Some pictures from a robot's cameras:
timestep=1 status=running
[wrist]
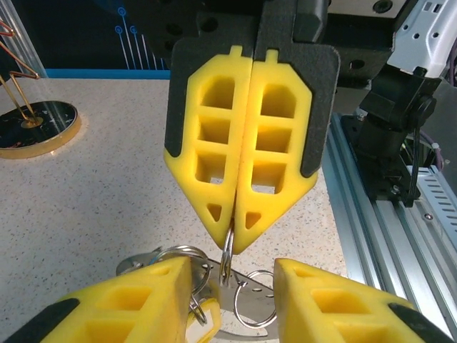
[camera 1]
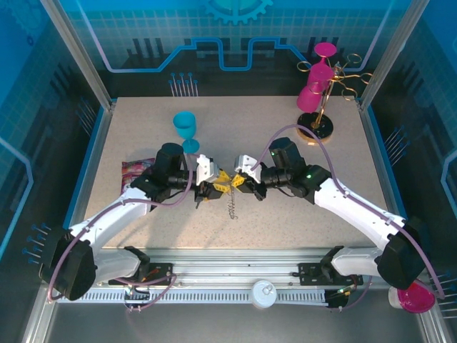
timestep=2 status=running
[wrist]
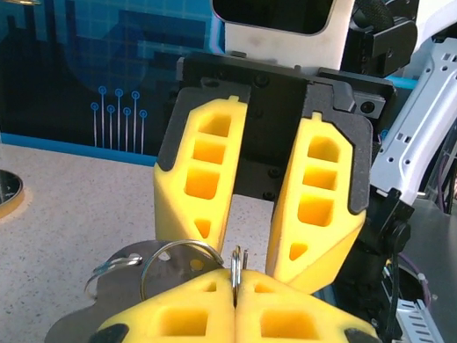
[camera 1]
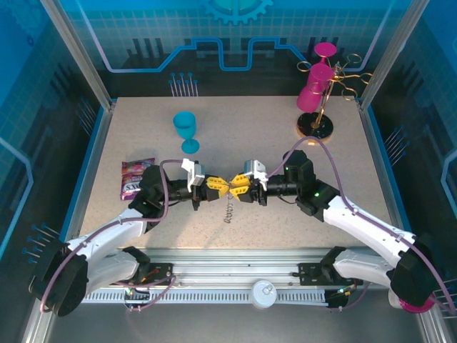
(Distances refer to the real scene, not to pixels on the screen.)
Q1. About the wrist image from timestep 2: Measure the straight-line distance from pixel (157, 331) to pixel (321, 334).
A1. The distance is about 0.031m.

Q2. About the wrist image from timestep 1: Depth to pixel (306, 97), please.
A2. About 0.084m.

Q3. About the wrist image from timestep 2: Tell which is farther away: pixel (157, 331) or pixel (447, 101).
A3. Pixel (447, 101) is the farther one.

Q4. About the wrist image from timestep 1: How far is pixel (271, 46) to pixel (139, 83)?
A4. Close to 0.622m.

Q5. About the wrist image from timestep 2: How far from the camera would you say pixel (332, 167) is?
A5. About 0.114m from the camera.

